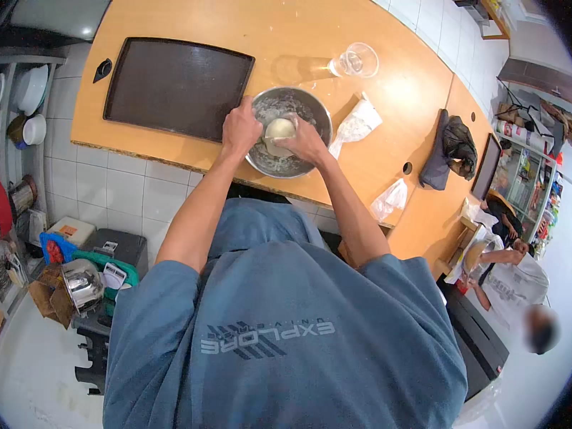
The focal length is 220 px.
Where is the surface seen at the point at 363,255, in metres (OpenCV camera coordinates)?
(0.148, 0.077, 0.393)

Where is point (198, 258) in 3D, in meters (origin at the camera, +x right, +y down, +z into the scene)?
(-0.127, 0.065, 0.300)

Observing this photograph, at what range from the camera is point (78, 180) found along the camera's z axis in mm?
996

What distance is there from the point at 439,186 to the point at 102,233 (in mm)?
1975

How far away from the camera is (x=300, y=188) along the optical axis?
64.6cm

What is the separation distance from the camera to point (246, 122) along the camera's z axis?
1.376 feet

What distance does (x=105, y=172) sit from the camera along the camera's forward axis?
3.434 feet

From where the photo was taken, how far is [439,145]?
66.7 centimetres

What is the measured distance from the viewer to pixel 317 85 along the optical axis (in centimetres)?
51.4

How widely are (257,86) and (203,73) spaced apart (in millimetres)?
140

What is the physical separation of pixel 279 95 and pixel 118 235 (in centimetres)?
146.0

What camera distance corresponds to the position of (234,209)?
0.510 meters

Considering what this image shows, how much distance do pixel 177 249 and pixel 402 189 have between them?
2.340ft

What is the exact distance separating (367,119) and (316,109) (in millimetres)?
158

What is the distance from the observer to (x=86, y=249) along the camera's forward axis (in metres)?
0.917

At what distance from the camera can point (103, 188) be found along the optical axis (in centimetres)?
107.2

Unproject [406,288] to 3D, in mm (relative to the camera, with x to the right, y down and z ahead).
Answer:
(182, 110, 279)

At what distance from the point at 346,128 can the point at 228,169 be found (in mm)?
348
